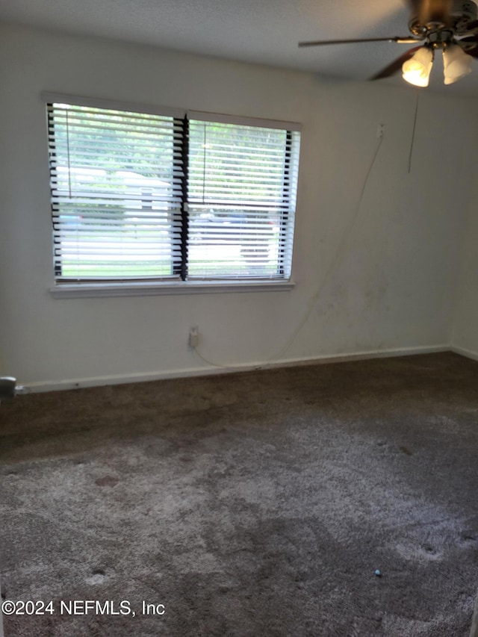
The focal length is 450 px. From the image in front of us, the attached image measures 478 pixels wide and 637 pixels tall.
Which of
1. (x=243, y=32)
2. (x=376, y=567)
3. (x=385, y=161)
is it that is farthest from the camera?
(x=385, y=161)

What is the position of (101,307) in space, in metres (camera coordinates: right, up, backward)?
(-0.98, 0.08, -3.20)

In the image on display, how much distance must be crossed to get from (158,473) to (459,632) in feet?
4.62

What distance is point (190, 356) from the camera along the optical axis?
355 centimetres

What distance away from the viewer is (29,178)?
9.38 ft

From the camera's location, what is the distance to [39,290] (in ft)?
9.91

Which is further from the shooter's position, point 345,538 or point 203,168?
point 203,168

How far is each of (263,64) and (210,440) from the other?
2.62m

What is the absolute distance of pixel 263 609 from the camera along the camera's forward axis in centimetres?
154

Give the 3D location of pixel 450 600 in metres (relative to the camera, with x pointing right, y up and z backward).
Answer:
(0.76, -1.01, -1.61)

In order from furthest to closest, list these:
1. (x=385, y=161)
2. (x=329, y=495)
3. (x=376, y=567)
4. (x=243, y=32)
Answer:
(x=385, y=161)
(x=243, y=32)
(x=329, y=495)
(x=376, y=567)

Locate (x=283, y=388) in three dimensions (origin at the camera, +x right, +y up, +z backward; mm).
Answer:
(337, -532, -3408)

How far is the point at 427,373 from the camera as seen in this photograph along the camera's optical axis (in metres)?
3.90

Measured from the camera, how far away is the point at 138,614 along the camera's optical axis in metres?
1.50

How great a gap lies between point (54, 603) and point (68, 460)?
90 centimetres

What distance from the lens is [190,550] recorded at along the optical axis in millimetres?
1775

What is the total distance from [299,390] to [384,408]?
0.62 metres

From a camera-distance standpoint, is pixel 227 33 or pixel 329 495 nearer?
pixel 329 495

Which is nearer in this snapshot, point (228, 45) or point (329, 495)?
point (329, 495)

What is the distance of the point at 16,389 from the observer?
0.87 m

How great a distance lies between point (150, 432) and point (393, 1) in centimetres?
260

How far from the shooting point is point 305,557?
69.9 inches

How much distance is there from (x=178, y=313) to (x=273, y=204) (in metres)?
1.13
